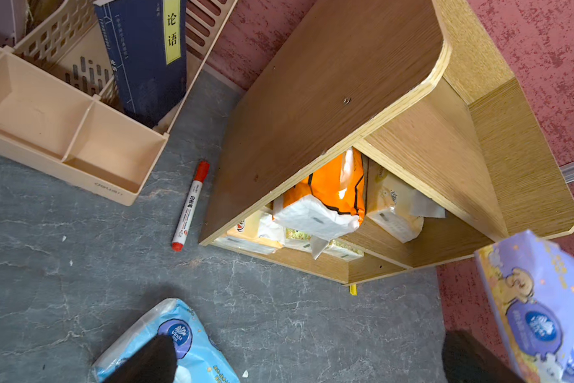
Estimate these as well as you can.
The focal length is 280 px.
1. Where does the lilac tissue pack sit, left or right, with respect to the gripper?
right
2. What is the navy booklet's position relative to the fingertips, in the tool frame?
left: 201mm, up: 106mm and forward: 325mm
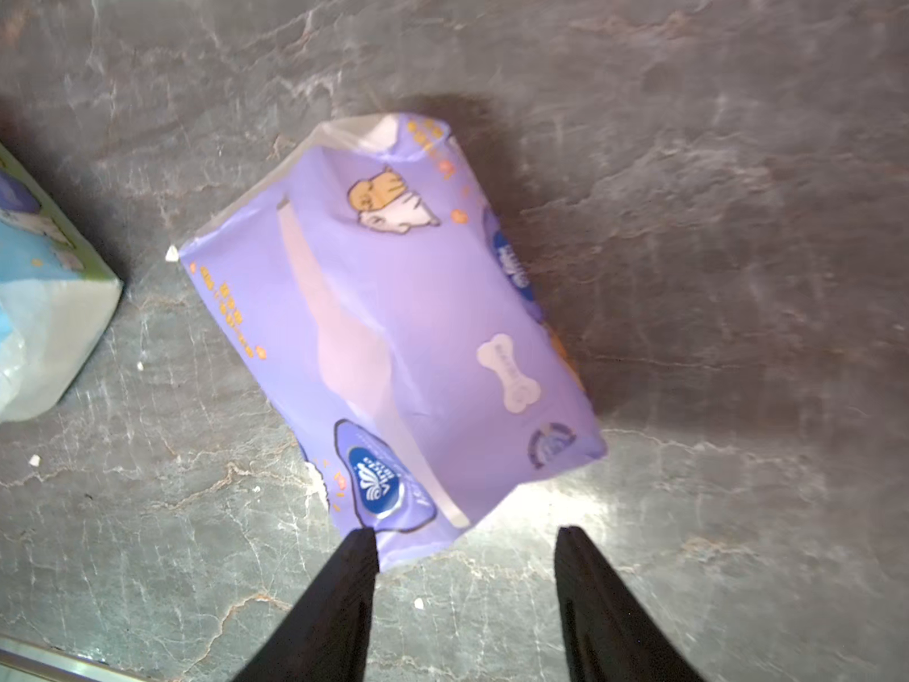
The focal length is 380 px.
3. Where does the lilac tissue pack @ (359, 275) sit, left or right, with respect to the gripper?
left
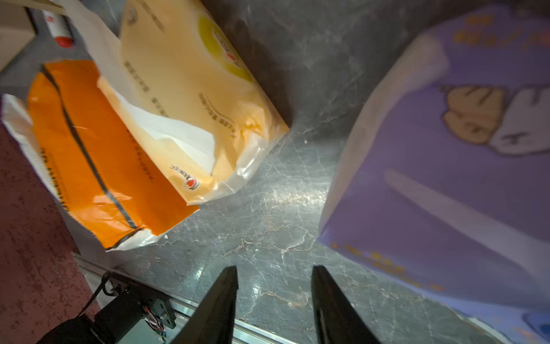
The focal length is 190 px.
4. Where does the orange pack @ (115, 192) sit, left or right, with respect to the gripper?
left
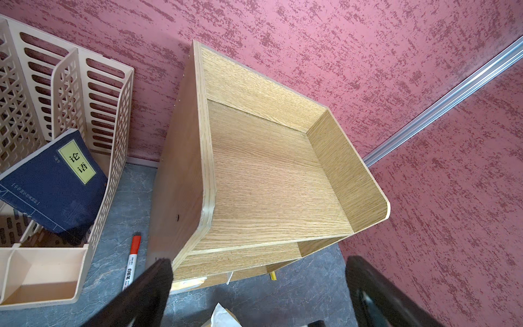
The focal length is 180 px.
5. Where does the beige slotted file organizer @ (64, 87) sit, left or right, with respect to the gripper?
left
